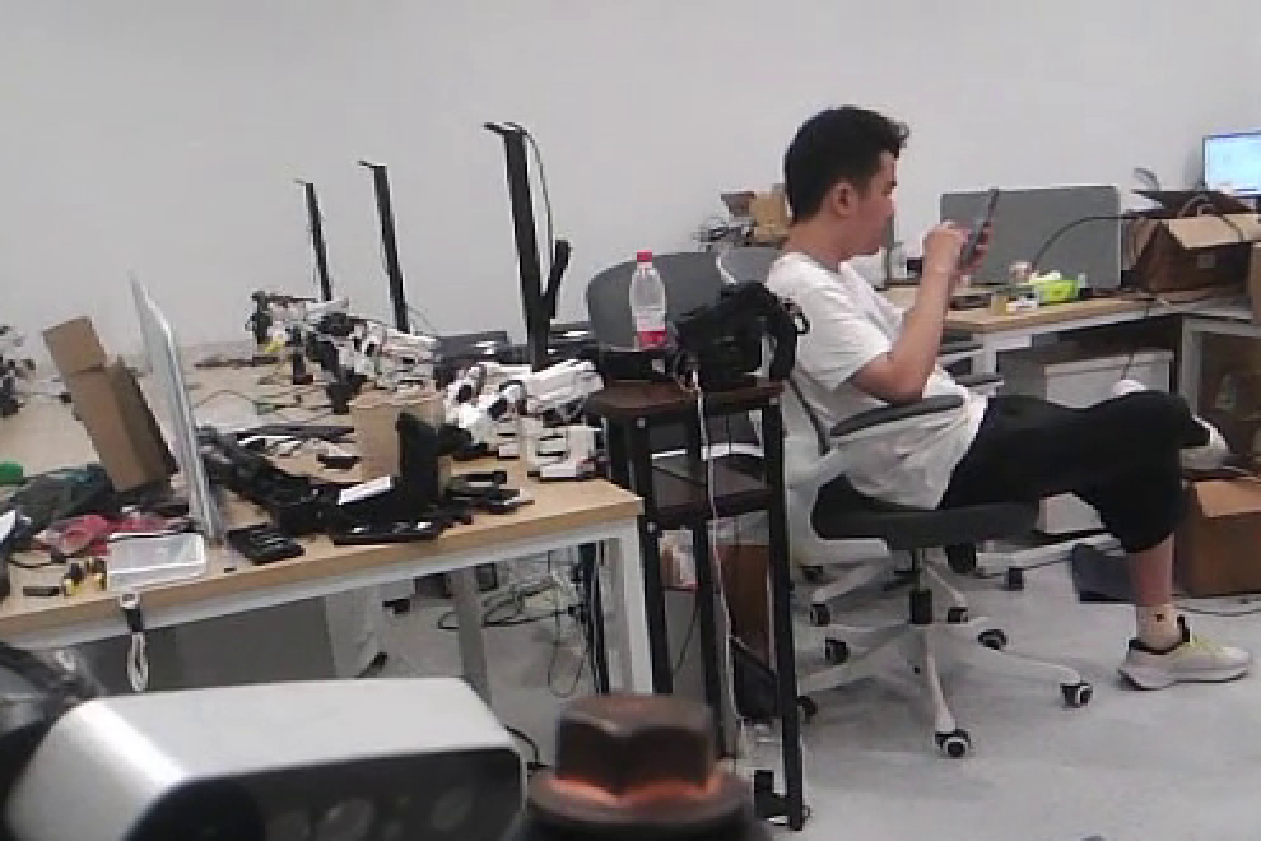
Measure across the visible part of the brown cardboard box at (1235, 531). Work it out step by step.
Real size ≈ 28.6 cm
Opposite edges: (1235, 480), (1235, 592)
Size in the image = 592 - 480 = 112 px
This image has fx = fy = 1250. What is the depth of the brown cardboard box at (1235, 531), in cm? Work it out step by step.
Distance = focal length × real size / size in the image = 1250 × 28.6 / 112 = 319.2 cm
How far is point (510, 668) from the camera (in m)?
3.25
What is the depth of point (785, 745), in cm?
243.1
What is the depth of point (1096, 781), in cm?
241.1
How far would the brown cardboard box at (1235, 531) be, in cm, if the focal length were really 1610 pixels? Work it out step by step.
Distance = focal length × real size / size in the image = 1610 × 28.6 / 112 = 411.1 cm
